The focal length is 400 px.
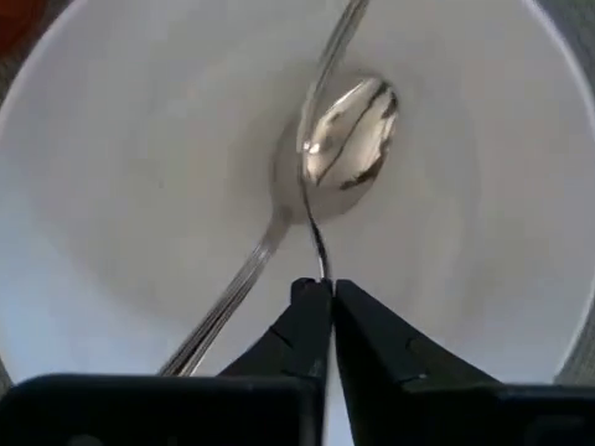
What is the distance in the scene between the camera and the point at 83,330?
14.1 centimetres

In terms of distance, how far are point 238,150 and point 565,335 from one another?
16.4cm

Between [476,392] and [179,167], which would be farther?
[179,167]

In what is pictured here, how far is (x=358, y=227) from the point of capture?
166 mm

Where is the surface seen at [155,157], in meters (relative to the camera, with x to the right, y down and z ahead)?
(-0.052, -0.024, 0.144)

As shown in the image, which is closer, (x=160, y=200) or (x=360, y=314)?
(x=360, y=314)

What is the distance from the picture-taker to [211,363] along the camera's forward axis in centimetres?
15.7

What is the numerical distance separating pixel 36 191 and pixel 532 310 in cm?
20.2

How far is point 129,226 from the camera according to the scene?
14.5 cm

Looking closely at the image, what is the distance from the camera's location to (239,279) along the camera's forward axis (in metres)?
0.159

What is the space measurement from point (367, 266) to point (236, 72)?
3.65 inches

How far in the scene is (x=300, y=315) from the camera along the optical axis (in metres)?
0.079

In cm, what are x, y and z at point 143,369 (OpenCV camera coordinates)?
(-5.8, 5.5, 14.8)

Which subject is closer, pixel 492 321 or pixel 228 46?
pixel 228 46

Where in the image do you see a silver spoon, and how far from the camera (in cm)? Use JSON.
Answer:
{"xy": [348, 130], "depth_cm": 15.4}

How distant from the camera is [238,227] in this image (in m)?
0.157

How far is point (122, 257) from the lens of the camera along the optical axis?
146 mm

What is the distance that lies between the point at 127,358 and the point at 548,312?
0.582 ft

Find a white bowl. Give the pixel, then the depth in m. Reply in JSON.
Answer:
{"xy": [113, 186], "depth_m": 0.141}
